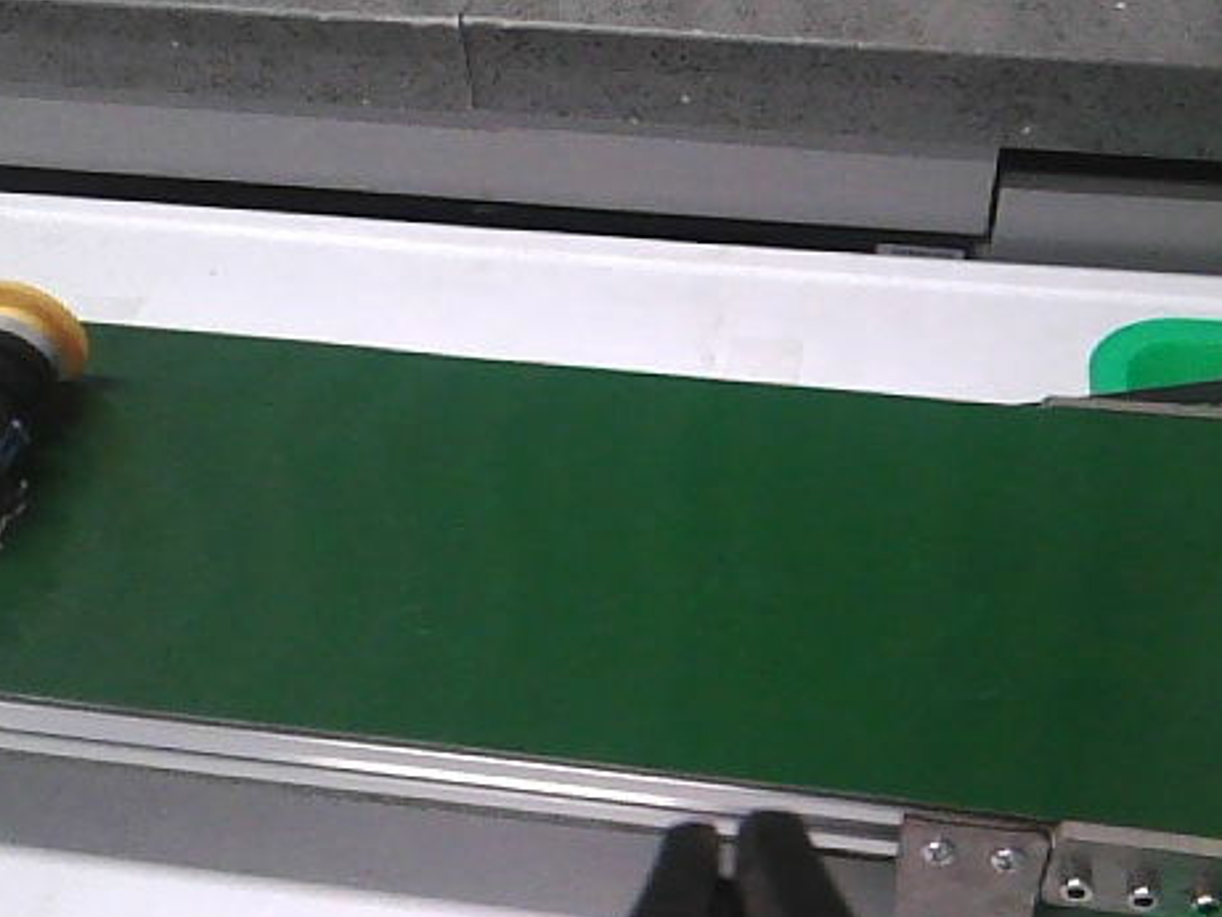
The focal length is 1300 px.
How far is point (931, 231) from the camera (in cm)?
56.5
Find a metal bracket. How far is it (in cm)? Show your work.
Location: (966, 886)
Edge pixels: (897, 891), (1034, 904)
Span in the image = √((1034 - 897)² + (904 - 891)²) = 138 px
True span ≈ 3.2 cm
Distance from the camera = focal length · true span / span in the image = 1300 · 3.2 / 138 = 30.1 cm
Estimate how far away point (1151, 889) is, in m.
0.288
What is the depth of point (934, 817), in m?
0.293
